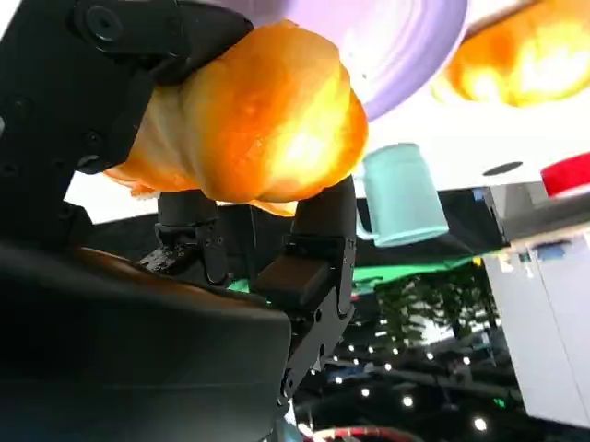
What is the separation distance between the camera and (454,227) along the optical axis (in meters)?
0.96

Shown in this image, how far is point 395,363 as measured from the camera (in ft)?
13.57

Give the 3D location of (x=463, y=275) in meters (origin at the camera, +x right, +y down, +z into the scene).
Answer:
(1.877, 0.576, 4.023)

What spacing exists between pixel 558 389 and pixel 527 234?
3.327 feet

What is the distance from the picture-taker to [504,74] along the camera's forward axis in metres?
0.21

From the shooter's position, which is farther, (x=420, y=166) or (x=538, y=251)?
(x=538, y=251)

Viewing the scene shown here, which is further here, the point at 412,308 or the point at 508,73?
the point at 412,308

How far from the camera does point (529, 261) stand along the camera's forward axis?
207.2 centimetres

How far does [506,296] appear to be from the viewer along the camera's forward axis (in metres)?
2.27

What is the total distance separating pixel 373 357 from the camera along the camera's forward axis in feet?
13.83

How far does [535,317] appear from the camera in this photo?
211.4 cm

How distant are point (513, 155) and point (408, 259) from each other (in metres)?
0.47

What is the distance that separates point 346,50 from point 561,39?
0.11m

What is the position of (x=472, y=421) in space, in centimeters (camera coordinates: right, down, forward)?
(186.9, 208.5, 377.4)

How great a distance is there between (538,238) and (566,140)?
1.55 m

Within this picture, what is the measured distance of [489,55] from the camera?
0.676 ft

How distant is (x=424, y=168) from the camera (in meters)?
0.37

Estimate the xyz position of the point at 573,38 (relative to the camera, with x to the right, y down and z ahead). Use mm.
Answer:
(148, -99, 190)

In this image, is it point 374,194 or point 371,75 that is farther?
point 374,194

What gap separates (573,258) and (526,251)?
0.25 m

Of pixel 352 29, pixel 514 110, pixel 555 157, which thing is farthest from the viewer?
pixel 555 157

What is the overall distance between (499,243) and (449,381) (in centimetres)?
356.2

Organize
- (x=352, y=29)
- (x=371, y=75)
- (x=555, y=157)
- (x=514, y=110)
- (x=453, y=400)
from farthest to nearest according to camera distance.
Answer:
(x=453, y=400) → (x=555, y=157) → (x=514, y=110) → (x=371, y=75) → (x=352, y=29)
